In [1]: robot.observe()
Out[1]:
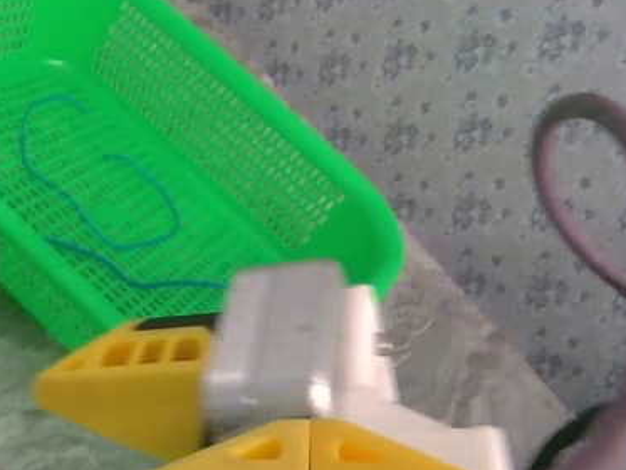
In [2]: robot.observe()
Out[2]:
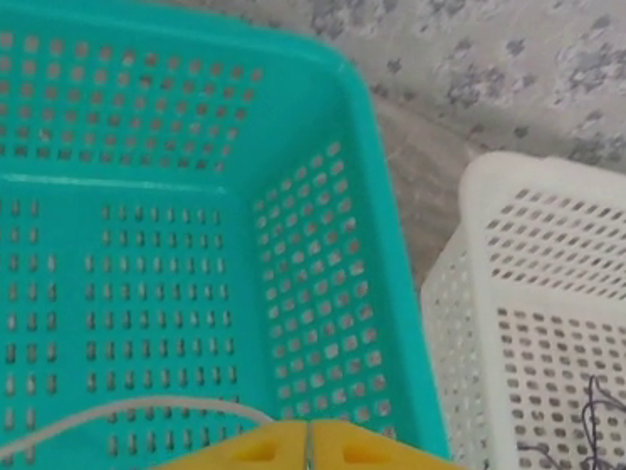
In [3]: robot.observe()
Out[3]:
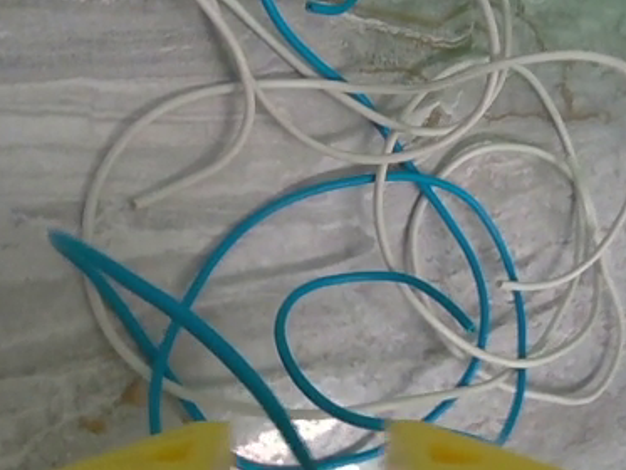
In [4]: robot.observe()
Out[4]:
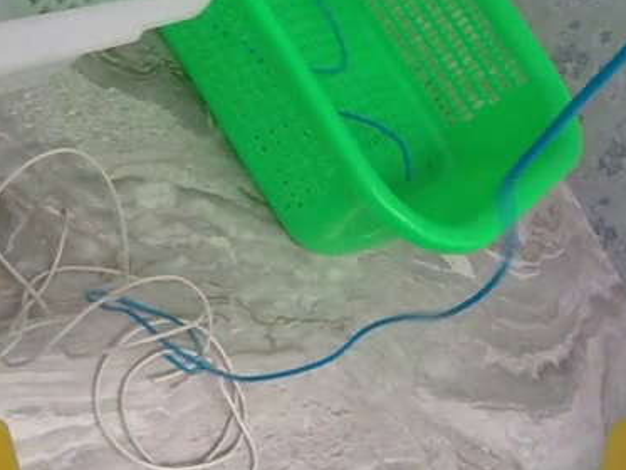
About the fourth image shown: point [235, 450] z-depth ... 0.31 m
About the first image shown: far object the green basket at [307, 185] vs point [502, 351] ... Point [502, 351]
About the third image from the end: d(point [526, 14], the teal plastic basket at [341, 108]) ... 0.18 m
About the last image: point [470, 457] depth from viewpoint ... 0.40 m
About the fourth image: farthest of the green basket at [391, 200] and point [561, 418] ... Point [561, 418]
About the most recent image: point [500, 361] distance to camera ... 0.46 m
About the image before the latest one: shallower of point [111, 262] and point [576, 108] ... Point [111, 262]
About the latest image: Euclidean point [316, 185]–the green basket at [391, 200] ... 0.05 m
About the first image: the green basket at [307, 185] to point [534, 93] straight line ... 0.28 m
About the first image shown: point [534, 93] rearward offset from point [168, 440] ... 0.43 m
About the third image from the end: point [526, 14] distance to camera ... 0.42 m
